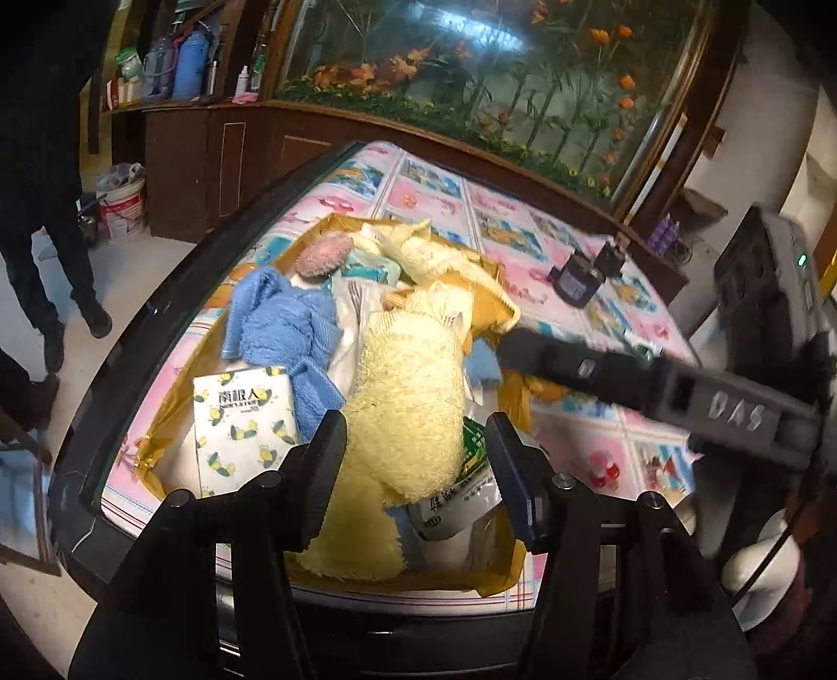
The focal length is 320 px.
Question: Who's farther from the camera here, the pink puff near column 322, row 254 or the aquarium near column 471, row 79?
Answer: The aquarium

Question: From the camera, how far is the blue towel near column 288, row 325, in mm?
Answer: 169 millimetres

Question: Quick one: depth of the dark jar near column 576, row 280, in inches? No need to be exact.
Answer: 15 inches

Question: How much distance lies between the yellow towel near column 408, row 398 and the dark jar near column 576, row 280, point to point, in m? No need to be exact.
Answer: 0.35 metres

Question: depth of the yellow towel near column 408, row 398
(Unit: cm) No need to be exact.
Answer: 12 centimetres

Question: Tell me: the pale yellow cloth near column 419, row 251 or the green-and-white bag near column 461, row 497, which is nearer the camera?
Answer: The green-and-white bag

